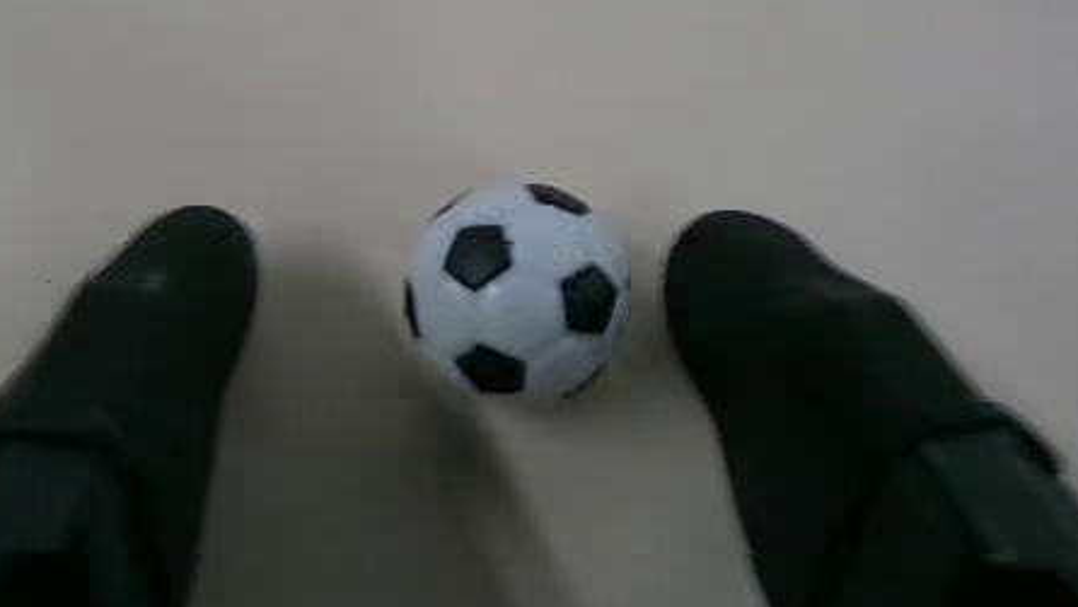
how wide would u say the ball is
No need to be exact. Tell me briefly. The estimated width of the ball is 2 cm.
From the camera, how far is the ball? No need to be exact. Tell me briefly. The depth of the ball is 9 cm.
